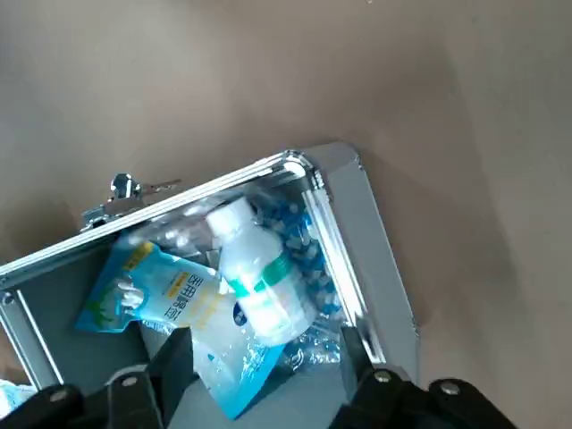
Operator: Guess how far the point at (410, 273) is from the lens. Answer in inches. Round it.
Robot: Approximately 10 in
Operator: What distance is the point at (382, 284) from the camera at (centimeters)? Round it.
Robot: Approximately 19 cm
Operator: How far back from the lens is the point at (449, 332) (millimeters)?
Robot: Approximately 256 mm
